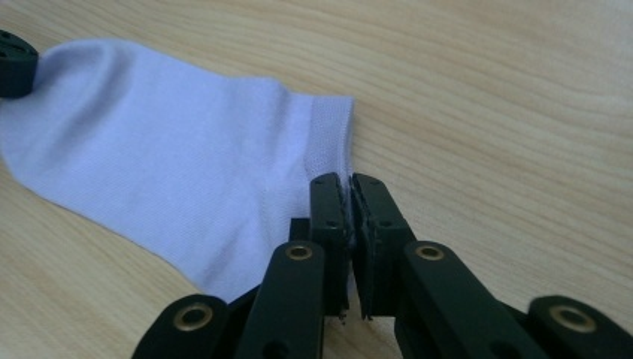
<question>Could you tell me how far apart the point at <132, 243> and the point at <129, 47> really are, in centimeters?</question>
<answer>It's about 9.9 cm.</answer>
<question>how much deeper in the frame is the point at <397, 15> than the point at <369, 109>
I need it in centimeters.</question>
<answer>Looks like 2.2 cm.</answer>
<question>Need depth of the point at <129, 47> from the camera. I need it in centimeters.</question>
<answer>Close to 15.9 cm.</answer>
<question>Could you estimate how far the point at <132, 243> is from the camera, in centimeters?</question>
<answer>Somewhere near 12.1 cm.</answer>
